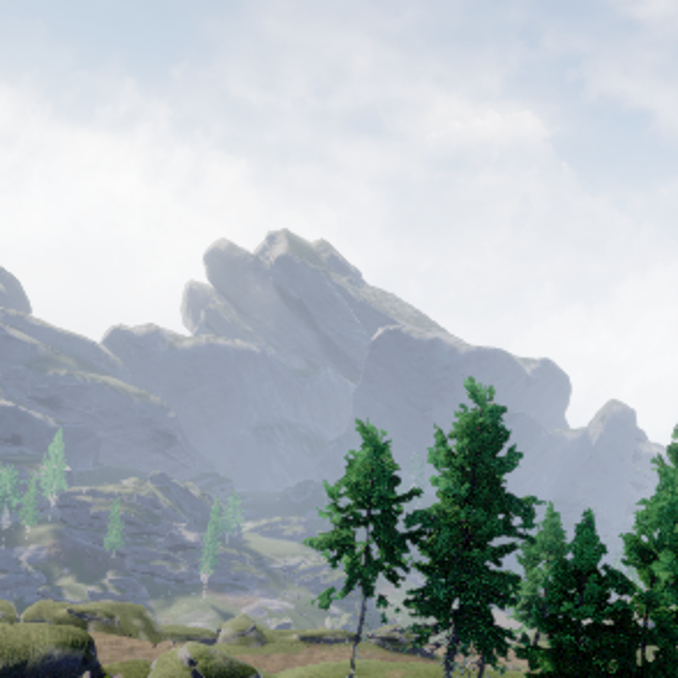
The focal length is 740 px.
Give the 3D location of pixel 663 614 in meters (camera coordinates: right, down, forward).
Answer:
(10.83, 9.47, 24.15)

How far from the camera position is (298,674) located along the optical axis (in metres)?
36.8

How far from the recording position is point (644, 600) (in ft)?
75.6

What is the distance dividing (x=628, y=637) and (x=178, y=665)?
1744 cm

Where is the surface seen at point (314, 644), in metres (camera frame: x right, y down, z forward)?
(-2.19, 28.11, 64.57)

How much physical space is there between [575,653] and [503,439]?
306 inches

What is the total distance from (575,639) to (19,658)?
77.1 feet

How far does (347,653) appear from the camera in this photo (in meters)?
63.3

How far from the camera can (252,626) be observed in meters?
63.9

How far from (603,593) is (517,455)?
18.0 ft

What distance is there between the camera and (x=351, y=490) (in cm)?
2885

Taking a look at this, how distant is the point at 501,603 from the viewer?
26.3 m

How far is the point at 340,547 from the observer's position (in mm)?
29665

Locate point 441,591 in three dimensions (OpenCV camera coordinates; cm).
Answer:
(379, 961, 2672)

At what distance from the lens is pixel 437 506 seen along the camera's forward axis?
91.4 feet

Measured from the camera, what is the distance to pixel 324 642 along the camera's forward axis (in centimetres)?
6514

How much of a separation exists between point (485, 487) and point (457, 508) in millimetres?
1341
